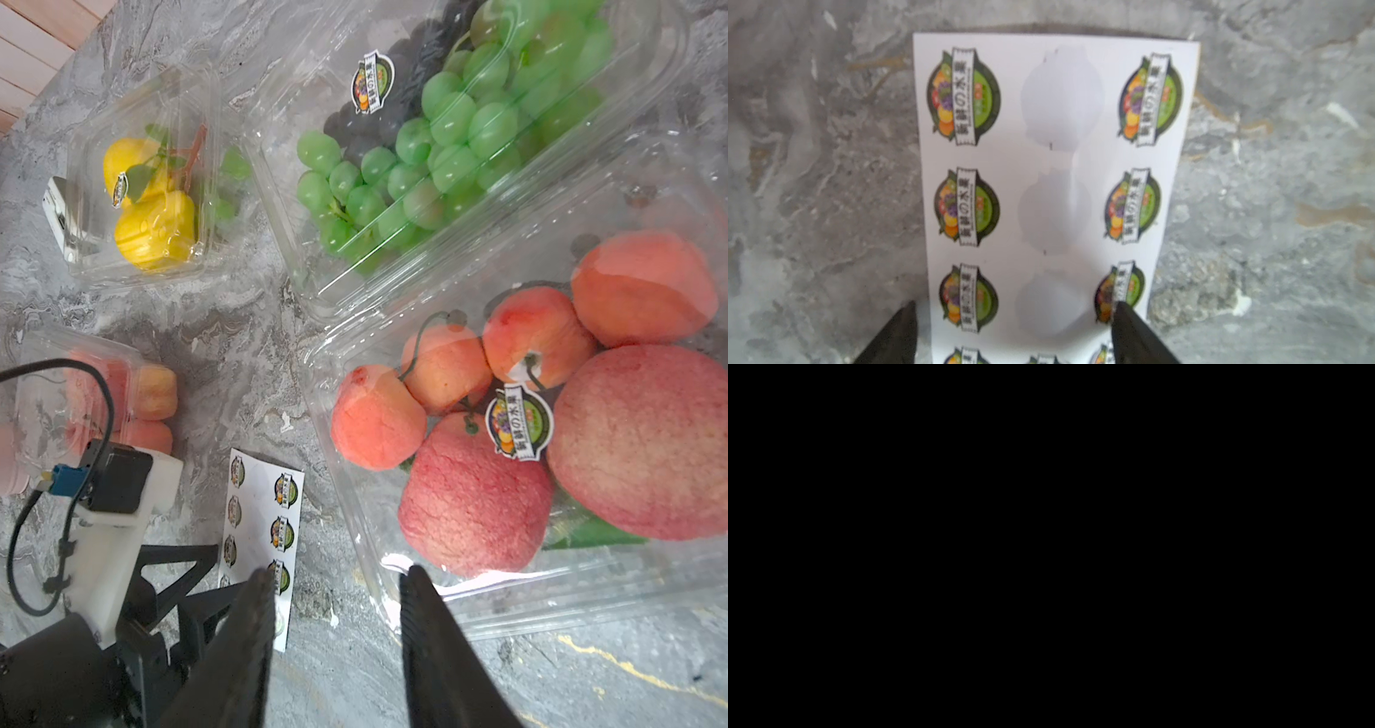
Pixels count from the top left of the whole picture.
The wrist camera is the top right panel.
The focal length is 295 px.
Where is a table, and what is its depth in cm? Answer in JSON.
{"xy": [737, 109], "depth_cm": 7.4}
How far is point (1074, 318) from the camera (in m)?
0.099
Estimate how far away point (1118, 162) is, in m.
0.084
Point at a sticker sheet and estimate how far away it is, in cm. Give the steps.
Pixel: (1054, 177)
Edge pixels: (924, 219), (1165, 219)
Apparent span = 1165 − 924 = 241 px
True span ≈ 7.3 cm
Distance from the camera = focal length × true span / apparent span = 295 × 7.3 / 241 = 8.9 cm
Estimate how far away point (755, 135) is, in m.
0.076
